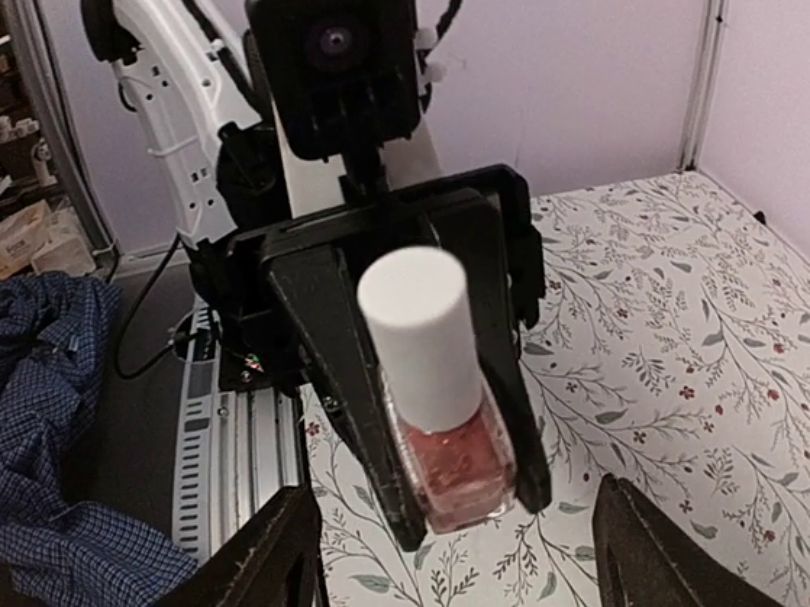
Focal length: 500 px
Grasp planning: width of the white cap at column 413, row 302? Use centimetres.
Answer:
Around 1.4 centimetres, I'd say.
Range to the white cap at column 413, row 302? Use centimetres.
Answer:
The white cap at column 413, row 302 sits about 6.7 centimetres away.
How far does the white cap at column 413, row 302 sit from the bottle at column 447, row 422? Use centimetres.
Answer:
Roughly 2.6 centimetres.
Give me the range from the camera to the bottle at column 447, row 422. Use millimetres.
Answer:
I'd estimate 81 millimetres.
